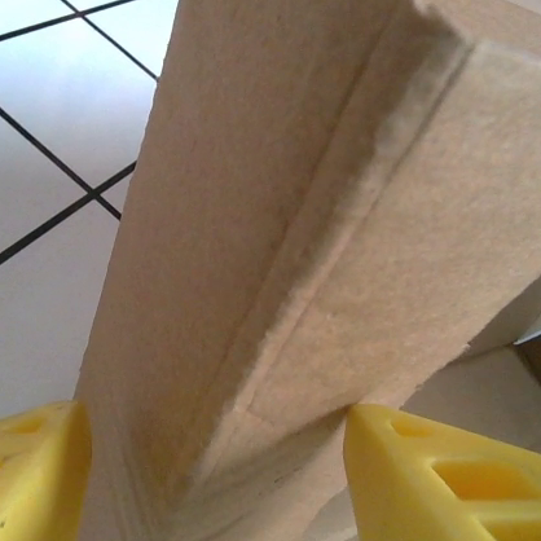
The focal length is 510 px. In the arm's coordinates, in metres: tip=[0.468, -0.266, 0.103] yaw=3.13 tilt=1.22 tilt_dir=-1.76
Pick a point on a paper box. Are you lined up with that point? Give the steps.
Paper box: pixel (316, 211)
Where the gripper would land if lowered straight down: (217, 427)
Offset right in the picture ≈ -0.014 m (measured parallel to the ground, though from here the point appears right of the landing spot)
Offset up in the picture ≈ 0.002 m
Picture right, in the arm's axes = (cos(yaw), sin(yaw)) = (cos(3.13), sin(3.13)) = (-1.000, 0.012)
Picture up, in the arm's axes = (-sin(yaw), cos(yaw)) = (-0.012, -1.000)
Move = offset right × picture right + offset up × picture up = -0.014 × (-1.000, 0.012) + 0.002 × (-0.012, -1.000) = (0.014, -0.002) m
New position = tip + move = (0.468, -0.266) + (0.014, -0.002) = (0.482, -0.268) m
Distance to move = √(0.014² + (-0.002)²) = 0.014 m
Lined up (within 0.02 m)? 0.014 < 0.02, so yes
